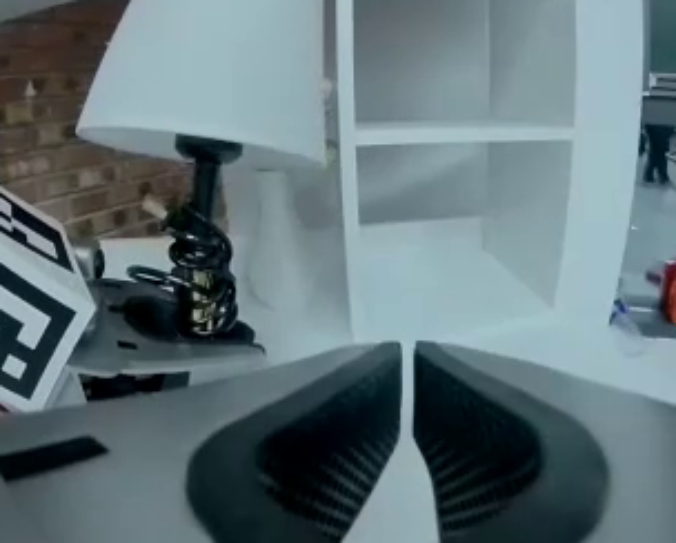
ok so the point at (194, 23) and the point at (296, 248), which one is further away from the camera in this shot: the point at (296, 248)
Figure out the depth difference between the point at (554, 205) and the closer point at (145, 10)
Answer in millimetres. 236 millimeters
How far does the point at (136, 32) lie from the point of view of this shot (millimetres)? 125 millimeters
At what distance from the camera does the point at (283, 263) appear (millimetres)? 476 millimeters
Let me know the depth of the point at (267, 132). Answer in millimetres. 156 millimeters
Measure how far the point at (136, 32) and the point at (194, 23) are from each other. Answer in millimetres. 31 millimeters
